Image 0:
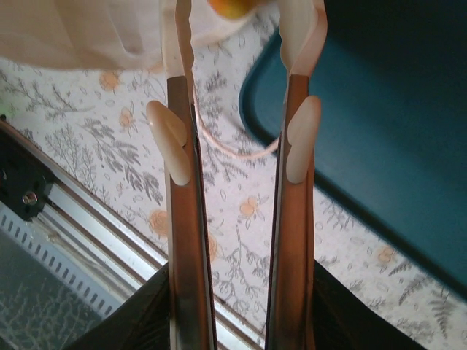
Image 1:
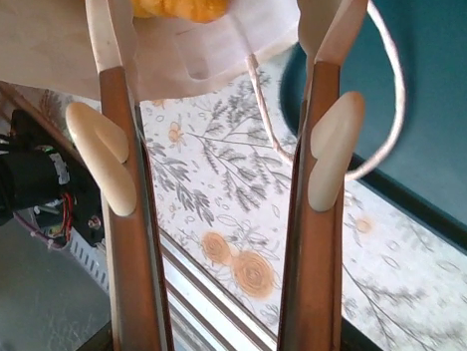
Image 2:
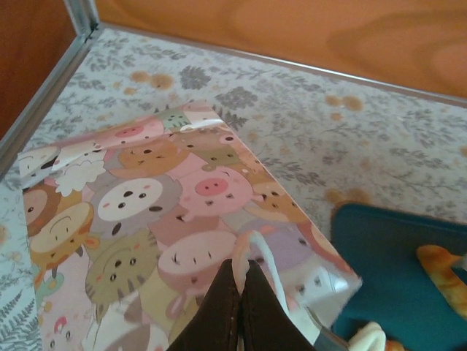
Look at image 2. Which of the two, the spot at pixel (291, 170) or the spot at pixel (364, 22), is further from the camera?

the spot at pixel (364, 22)

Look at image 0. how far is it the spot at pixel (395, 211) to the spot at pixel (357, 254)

around 4.7 centimeters

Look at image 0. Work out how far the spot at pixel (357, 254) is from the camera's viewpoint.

around 22.9 centimeters

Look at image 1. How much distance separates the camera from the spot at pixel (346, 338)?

around 7.3 centimeters

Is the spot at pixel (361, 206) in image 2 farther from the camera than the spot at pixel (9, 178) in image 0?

yep

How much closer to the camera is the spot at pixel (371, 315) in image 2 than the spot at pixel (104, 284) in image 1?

8.4 centimeters

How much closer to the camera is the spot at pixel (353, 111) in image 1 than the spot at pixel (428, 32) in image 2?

43.2 centimeters

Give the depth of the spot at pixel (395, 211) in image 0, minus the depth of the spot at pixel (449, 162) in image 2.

-28.4 centimeters

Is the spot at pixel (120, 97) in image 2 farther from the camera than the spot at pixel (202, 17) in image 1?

yep

